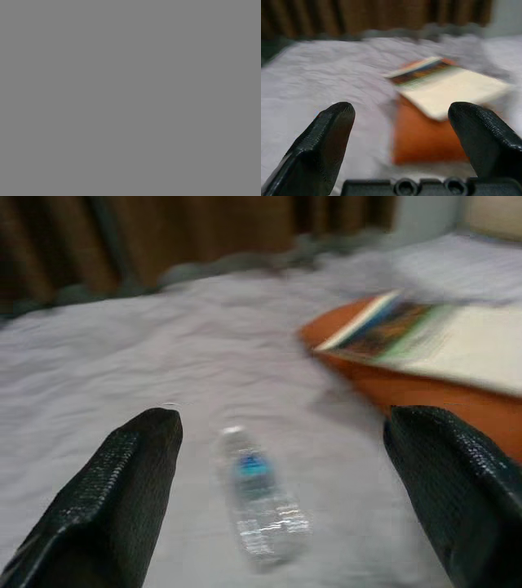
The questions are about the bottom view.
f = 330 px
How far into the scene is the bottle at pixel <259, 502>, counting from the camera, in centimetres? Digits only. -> 41.4
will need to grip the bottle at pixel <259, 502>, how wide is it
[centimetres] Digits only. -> 8.0
